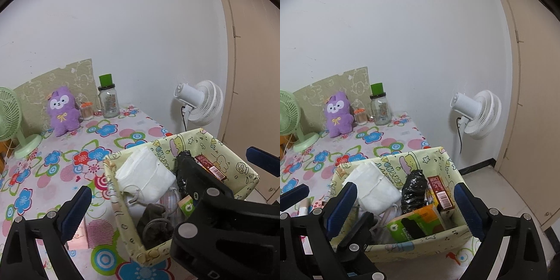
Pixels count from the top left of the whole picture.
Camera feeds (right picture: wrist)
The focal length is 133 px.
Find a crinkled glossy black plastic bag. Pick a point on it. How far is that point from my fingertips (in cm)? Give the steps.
Where the fingertips would meet: pixel (406, 184), depth ≈ 12.9 cm
Crinkled glossy black plastic bag: pixel (414, 190), depth ≈ 21.0 cm
Forward = object depth - fingertip depth = 21.0 - 12.9 = 8.1 cm
Right of the fingertips ≈ 1.4 cm
Down from the fingertips ≈ 3.4 cm
Straight-line distance = sqrt(forward^2 + right^2 + down^2) = sqrt(8.1^2 + 1.4^2 + 3.4^2) = 8.9 cm
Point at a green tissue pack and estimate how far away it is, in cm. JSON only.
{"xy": [417, 223], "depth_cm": 15.7}
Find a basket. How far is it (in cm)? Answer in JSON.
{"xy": [451, 170], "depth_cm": 18.6}
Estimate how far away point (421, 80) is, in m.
0.651
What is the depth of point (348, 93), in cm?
60.4
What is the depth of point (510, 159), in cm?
91.5
